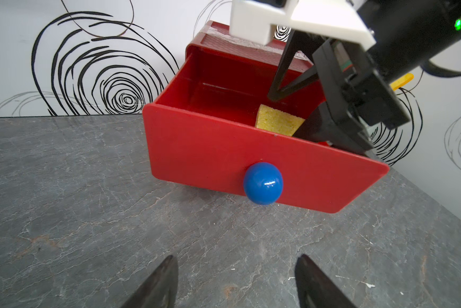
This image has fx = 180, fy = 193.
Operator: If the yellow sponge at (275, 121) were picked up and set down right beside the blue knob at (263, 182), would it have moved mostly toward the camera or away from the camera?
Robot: toward the camera
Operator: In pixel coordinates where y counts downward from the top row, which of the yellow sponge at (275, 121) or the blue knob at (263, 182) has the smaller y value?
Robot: the yellow sponge
